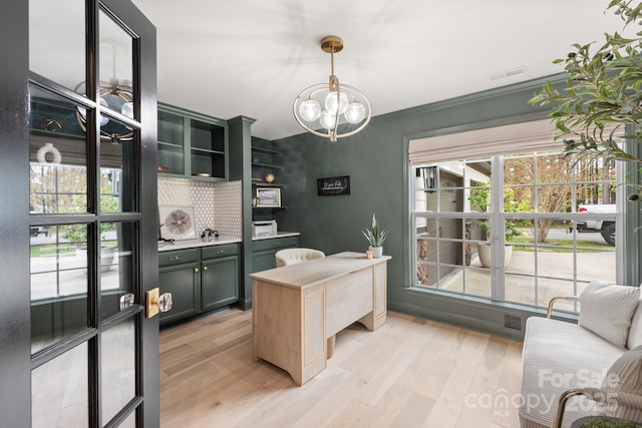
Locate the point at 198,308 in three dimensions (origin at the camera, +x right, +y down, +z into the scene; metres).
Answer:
(-1.41, 1.08, 3.29)

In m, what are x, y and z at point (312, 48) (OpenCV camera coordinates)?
(-0.06, -1.24, 2.14)

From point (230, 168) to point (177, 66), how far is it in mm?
1631

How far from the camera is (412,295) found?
339cm

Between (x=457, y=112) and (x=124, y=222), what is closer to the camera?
(x=124, y=222)

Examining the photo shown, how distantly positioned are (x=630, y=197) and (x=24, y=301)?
5.33ft

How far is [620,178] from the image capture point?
7.80 feet

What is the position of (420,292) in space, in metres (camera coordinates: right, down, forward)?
(1.16, 0.91, 3.33)

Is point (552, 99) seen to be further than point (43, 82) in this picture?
Yes

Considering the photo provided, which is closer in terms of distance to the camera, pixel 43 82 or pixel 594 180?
pixel 43 82

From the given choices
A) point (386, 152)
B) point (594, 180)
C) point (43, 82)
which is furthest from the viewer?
point (386, 152)

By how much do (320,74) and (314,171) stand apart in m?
1.85

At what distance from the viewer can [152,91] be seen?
1.12 meters

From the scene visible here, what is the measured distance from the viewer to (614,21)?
5.95 ft

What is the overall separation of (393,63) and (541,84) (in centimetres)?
143

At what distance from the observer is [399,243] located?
11.5 feet

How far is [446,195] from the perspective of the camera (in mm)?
3363

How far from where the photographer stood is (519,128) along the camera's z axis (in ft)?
8.89

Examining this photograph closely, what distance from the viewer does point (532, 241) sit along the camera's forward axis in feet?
9.37

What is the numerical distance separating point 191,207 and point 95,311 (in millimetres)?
3145

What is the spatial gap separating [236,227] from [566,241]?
143 inches

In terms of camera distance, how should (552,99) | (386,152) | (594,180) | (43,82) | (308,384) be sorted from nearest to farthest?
(43,82), (552,99), (308,384), (594,180), (386,152)

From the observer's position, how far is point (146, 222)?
1.08 m
